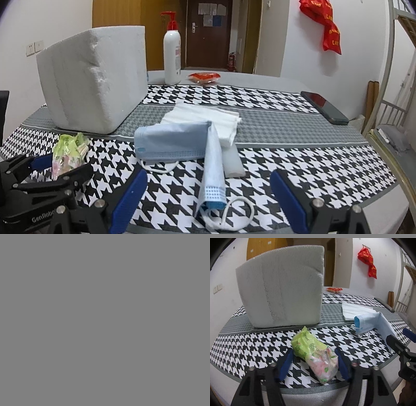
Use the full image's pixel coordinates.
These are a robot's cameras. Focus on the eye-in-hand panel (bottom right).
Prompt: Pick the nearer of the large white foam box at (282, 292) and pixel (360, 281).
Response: the large white foam box at (282, 292)

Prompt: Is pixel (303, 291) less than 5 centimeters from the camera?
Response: no

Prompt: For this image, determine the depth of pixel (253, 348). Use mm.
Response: 113 millimeters

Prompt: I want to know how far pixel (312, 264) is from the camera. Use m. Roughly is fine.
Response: 0.08 meters

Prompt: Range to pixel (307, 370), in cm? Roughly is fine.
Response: 9 centimeters

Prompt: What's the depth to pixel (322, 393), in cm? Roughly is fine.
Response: 7 centimeters

